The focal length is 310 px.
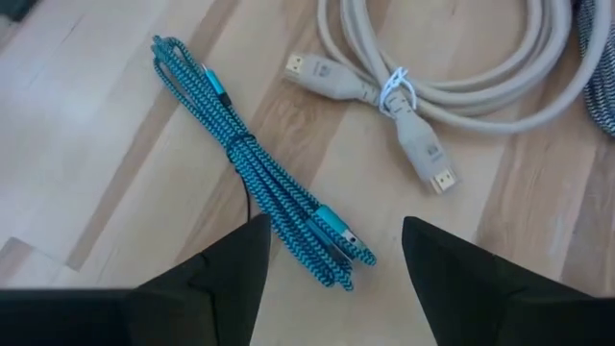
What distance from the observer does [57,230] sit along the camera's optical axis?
6.65 inches

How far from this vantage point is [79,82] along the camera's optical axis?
19.3cm

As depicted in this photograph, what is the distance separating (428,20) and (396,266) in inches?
5.88

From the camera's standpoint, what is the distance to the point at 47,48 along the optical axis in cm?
20.1

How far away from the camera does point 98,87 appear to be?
19.1cm

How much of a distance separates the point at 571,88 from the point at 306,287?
17.1 centimetres

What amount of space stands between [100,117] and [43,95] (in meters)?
0.042

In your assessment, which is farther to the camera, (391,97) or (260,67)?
(260,67)

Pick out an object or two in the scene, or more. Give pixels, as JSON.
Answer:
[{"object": "teal cable", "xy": [258, 178]}]

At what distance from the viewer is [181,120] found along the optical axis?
18.3cm

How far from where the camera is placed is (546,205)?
0.528ft

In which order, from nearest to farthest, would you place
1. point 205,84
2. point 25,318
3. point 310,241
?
point 25,318 < point 310,241 < point 205,84

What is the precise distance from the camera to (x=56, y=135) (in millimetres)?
184

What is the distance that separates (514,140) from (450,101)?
4.2 cm

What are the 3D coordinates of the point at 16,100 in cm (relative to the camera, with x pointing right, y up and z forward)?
(-18.0, 4.5, 19.2)

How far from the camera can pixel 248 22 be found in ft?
0.653

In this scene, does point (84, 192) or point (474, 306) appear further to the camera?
point (84, 192)

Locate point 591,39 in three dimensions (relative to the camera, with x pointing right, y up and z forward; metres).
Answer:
(0.151, 0.072, 0.166)
